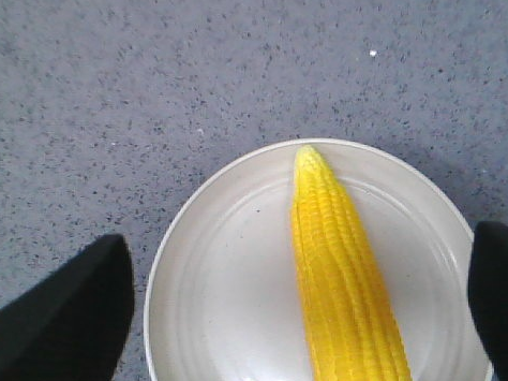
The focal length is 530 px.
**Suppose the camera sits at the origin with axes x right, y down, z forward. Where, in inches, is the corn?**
1.1, 4.2, 10.5

